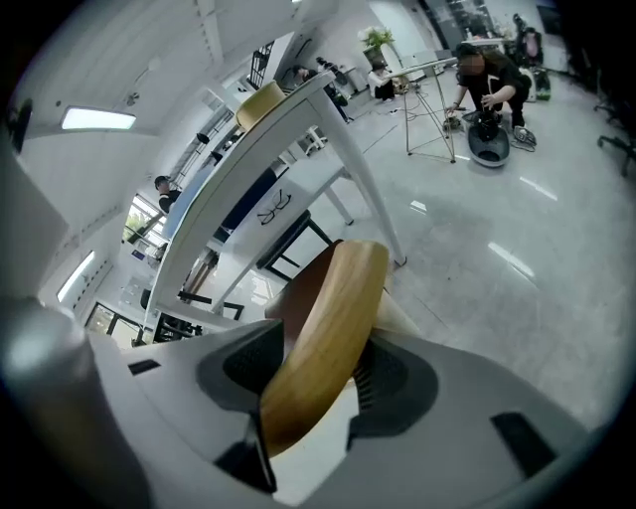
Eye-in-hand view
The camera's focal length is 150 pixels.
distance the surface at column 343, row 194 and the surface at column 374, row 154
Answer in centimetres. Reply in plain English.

It's about 60 cm.

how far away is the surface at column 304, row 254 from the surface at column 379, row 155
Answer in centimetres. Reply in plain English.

It comes to 122 cm.

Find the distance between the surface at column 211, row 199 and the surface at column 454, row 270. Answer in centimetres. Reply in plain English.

They're about 88 cm apart.

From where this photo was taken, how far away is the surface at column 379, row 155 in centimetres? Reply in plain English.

That's 129 cm.

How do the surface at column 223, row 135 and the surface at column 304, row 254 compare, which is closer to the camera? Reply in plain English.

Should be the surface at column 304, row 254.

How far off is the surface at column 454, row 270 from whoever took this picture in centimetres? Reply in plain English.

Looks like 53 cm.

